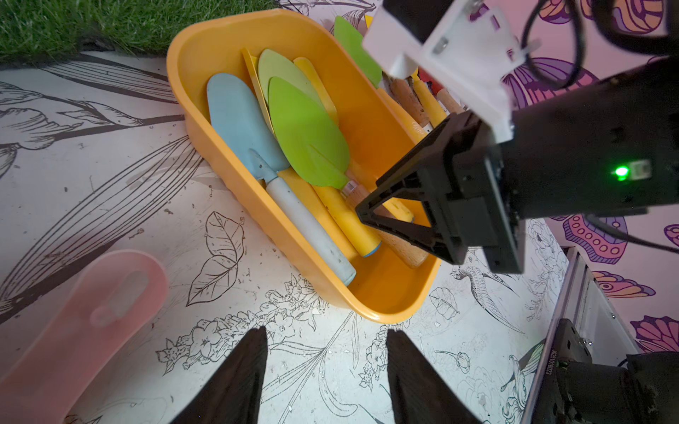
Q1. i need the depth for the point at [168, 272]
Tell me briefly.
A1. Roughly 164 millimetres from the viewpoint.

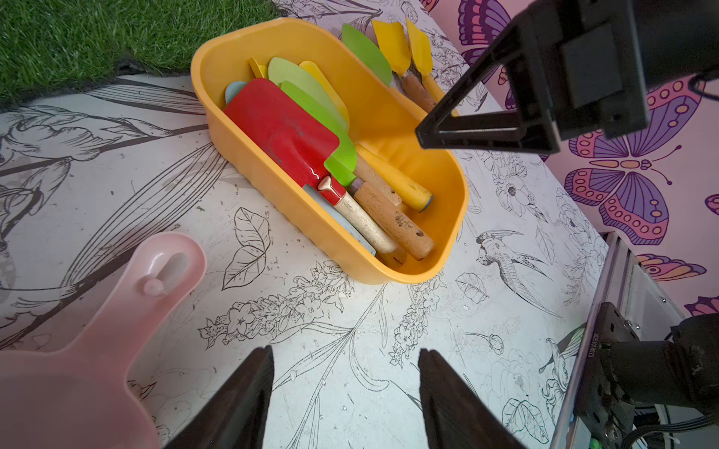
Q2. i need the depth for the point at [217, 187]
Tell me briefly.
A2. Roughly 217 millimetres from the viewpoint.

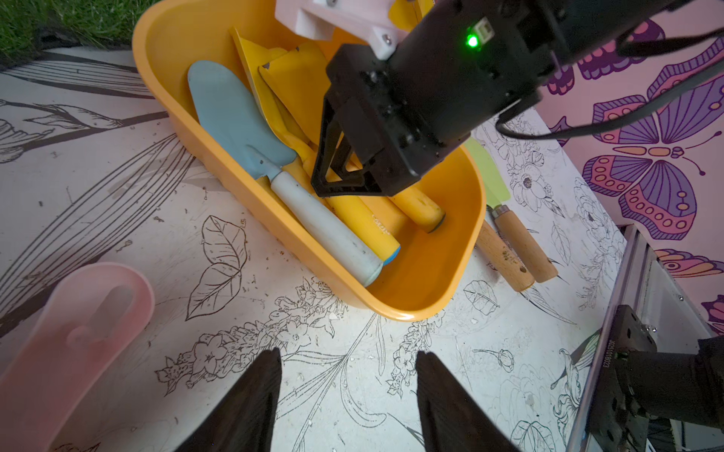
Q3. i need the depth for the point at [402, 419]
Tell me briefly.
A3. Roughly 193 millimetres from the viewpoint.

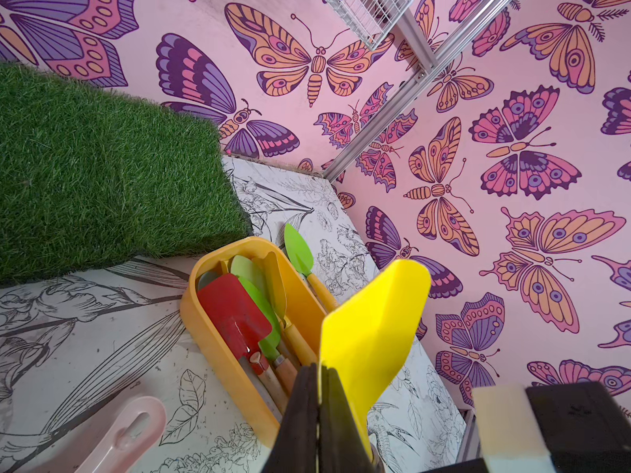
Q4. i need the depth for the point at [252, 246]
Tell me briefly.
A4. Roughly 395 millimetres from the viewpoint.

